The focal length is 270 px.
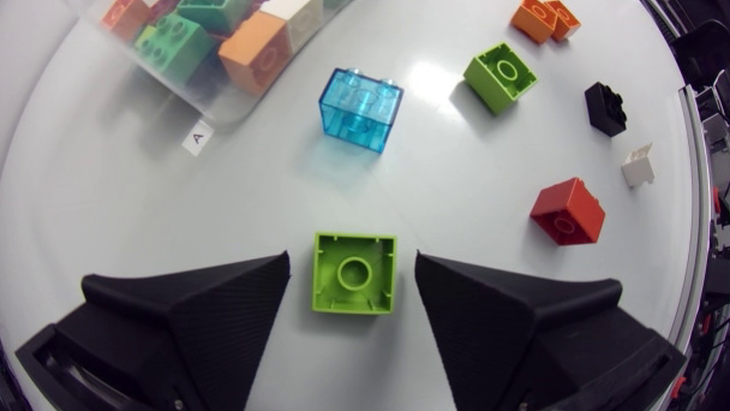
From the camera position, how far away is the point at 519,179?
0.136 metres

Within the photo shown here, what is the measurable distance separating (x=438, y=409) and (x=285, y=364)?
3.40 inches

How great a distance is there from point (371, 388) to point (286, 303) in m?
0.062

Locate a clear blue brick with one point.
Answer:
(359, 108)

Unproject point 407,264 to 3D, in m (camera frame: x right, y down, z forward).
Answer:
(0.020, 0.028, 0.126)

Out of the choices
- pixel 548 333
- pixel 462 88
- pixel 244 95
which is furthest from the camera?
pixel 462 88

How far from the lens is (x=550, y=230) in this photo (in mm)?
130

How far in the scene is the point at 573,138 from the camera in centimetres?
14.4

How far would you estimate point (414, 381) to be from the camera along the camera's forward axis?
117mm

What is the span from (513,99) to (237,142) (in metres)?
0.146

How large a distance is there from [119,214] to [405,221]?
17.1cm

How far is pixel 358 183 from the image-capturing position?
13.0 cm

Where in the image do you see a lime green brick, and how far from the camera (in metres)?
(354, 273), 0.112 metres

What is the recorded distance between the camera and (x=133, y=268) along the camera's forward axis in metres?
0.114

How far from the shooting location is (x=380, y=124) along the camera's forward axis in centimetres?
10.6

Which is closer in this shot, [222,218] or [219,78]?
[219,78]

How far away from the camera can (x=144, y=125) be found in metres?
0.126

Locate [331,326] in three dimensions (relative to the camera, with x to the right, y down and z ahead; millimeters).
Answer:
(-15, 57, 119)

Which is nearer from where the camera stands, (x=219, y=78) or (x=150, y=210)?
(x=219, y=78)
